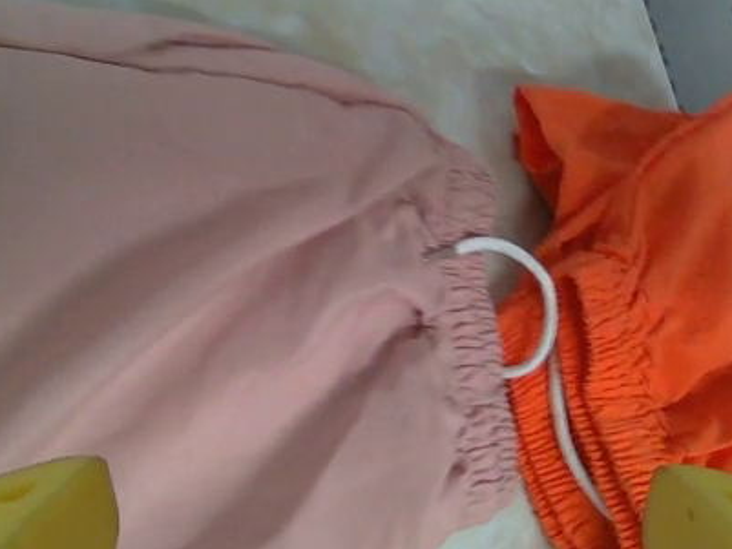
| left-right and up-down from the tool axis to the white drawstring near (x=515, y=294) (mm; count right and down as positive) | (+66, +108) |
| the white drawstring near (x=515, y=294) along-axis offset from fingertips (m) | 0.23 |
